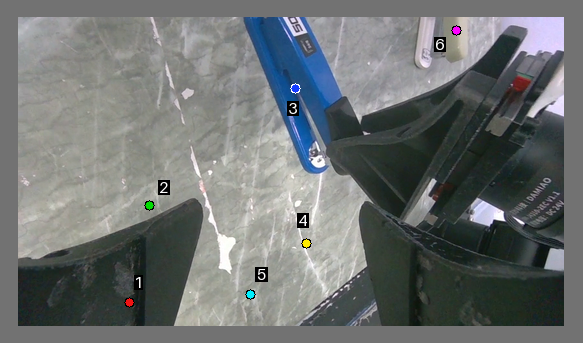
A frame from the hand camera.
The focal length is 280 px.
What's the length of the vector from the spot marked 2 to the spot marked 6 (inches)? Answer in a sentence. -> It comes to 14.4 inches.
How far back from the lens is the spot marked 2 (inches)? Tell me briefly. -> 7.6 inches or so.
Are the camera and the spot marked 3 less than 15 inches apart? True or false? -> True
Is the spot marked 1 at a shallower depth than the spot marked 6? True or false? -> True
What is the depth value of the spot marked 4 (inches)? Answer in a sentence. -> It's roughly 11.5 inches from the lens.
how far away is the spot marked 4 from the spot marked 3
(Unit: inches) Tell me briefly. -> Just about 6.3 inches.
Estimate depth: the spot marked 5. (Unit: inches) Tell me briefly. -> Looks like 10.2 inches.
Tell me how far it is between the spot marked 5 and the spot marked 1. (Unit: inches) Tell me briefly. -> Close to 7.6 inches.
